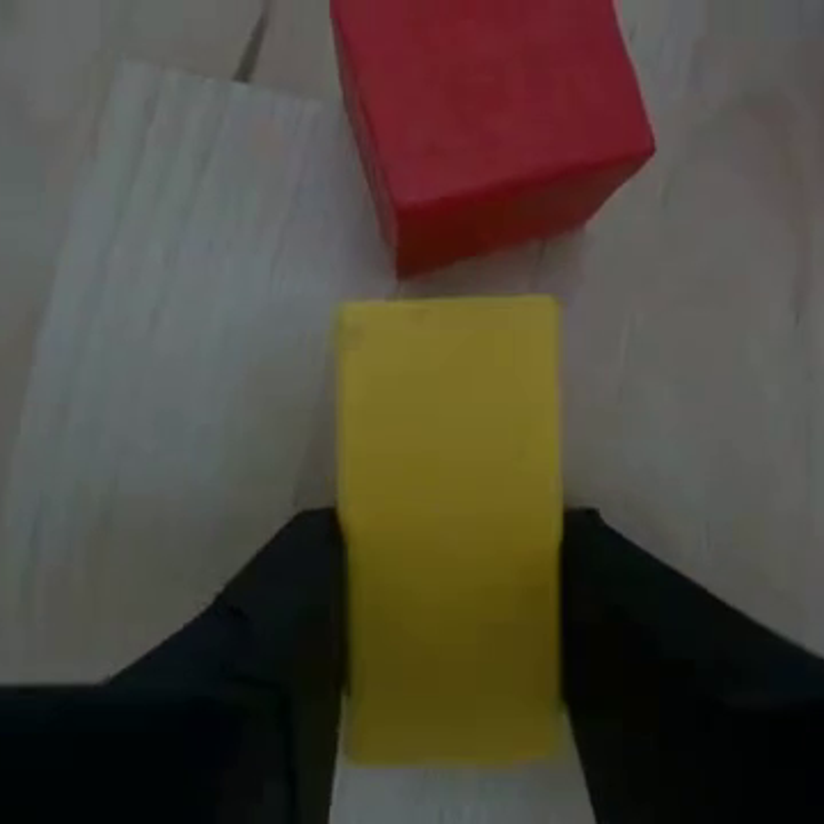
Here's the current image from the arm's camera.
Can you estimate how far the red block at column 486, row 115 is from the yellow block at column 447, row 413? Report lengths in cm.

Around 3.2 cm.

What would you say the width of the yellow block at column 447, row 413 is? Report lengths in cm.

Around 2.5 cm.

Work out how long the yellow block at column 447, row 413 is. Report lengths in cm.

Around 5.4 cm.

